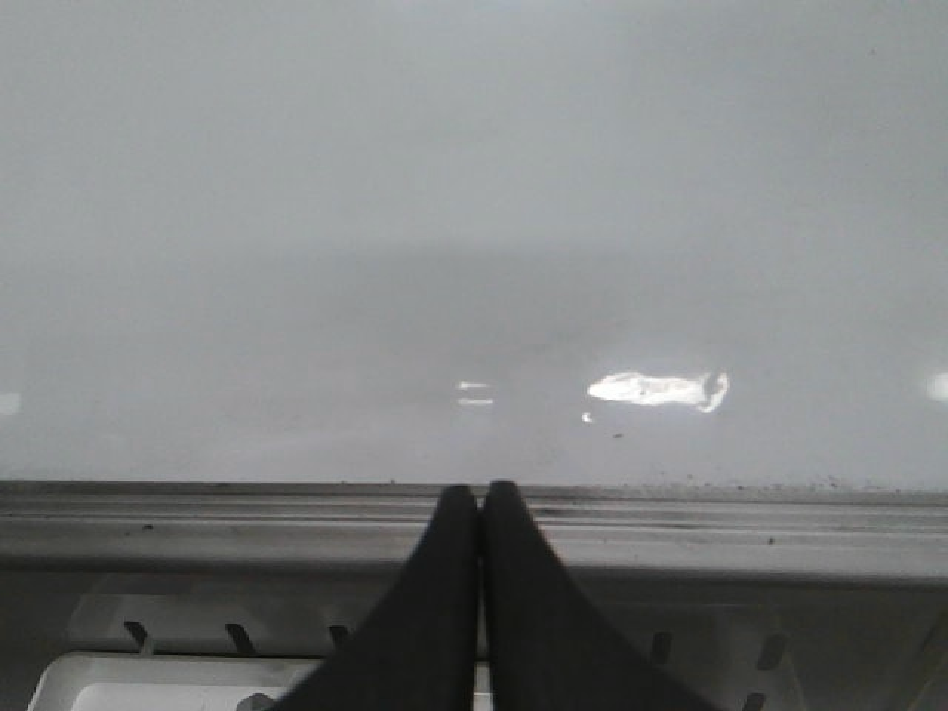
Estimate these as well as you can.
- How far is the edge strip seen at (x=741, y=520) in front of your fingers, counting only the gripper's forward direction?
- About 4.0 cm.
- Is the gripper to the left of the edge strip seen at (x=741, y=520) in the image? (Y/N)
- Y.
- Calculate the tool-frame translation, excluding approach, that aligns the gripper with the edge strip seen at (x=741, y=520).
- Right: 5.9 cm / down: 2.5 cm.
